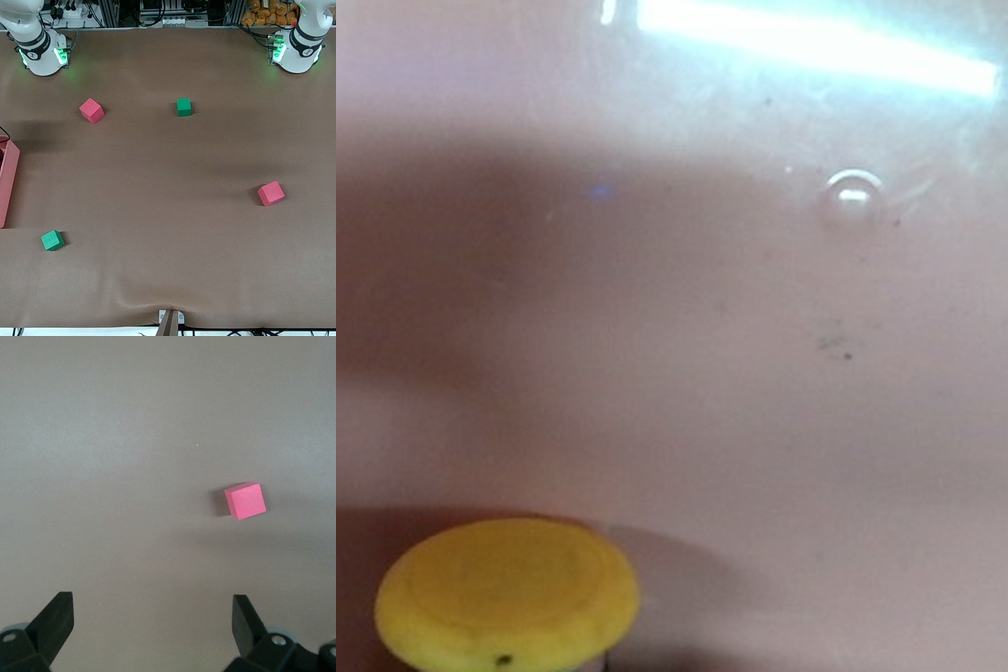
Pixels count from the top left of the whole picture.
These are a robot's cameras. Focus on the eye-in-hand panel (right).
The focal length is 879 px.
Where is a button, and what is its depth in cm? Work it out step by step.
Location: (508, 609)
Endpoints: (375, 601), (639, 601)
Apparent size = 639 - 375 = 264 px
Real size: about 3.9 cm
Distance = focal length * real size / apparent size = 879 * 3.9 / 264 = 13.0 cm
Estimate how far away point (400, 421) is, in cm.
14.4
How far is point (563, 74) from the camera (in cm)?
12.6
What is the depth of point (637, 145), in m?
0.13
